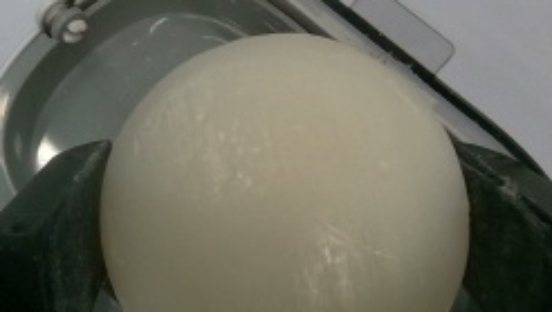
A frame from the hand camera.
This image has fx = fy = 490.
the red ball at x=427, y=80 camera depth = red ball not visible
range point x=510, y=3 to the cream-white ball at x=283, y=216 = 12.3 cm
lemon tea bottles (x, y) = not visible
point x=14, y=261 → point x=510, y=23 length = 15.4 cm
